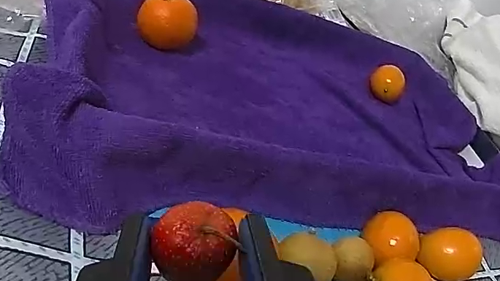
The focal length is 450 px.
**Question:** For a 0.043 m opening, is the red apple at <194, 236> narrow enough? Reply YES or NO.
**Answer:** YES

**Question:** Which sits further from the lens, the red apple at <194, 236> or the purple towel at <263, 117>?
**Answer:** It would be the purple towel.

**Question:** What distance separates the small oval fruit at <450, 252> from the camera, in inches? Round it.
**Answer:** About 8 in.

